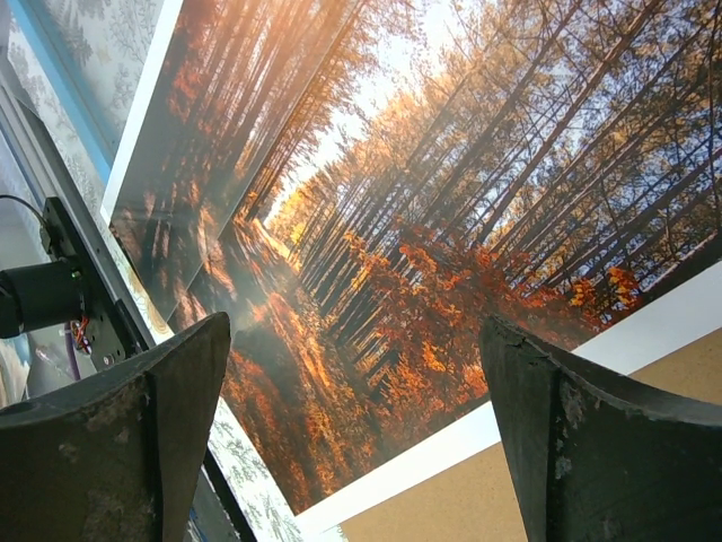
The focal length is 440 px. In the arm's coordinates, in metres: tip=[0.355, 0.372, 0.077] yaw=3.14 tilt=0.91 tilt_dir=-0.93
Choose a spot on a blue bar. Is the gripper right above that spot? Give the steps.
Blue bar: at (63, 73)
Where the gripper would land: (433, 291)
Error right in the picture ≈ -0.362 m
Error up in the picture ≈ 0.142 m
Picture right, in the arm's axes = (cos(yaw), sin(yaw)) = (cos(3.14), sin(3.14)) = (-1.000, 0.002)
Picture up, in the arm's axes = (-sin(yaw), cos(yaw)) = (-0.002, -1.000)
Move = error right × picture right + error up × picture up = -0.362 × (-1.000, 0.002) + 0.142 × (-0.002, -1.000) = (0.362, -0.143) m
Goal = tip + move = (0.355, 0.372) + (0.362, -0.143) = (0.717, 0.229) m
Length of the move = √(0.362² + (-0.143)²) = 0.389 m
Lined up (within 0.02 m)? 0.389 ≥ 0.02, so no
